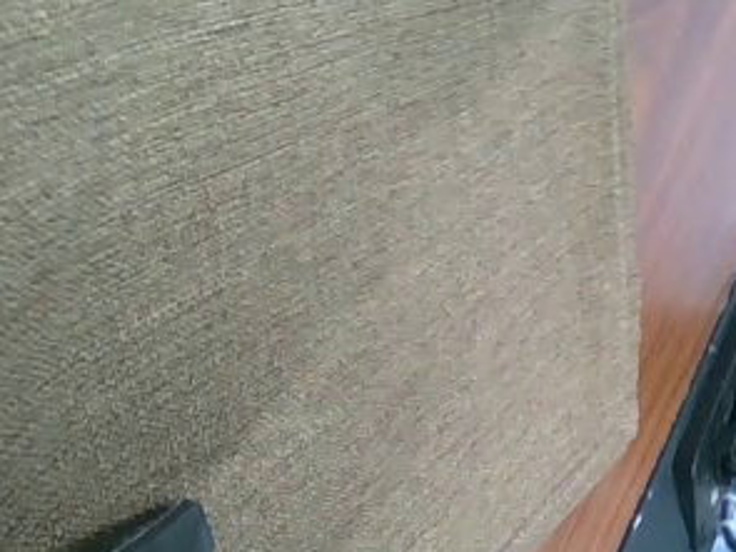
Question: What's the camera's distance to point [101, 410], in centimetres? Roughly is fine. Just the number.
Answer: 14

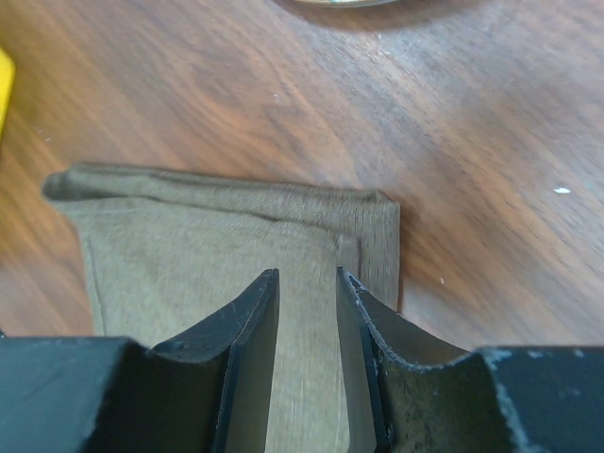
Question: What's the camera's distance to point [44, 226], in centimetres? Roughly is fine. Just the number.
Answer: 31

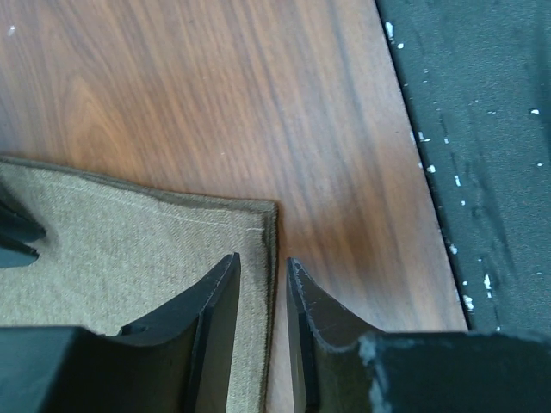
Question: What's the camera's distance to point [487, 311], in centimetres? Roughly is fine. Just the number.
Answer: 14

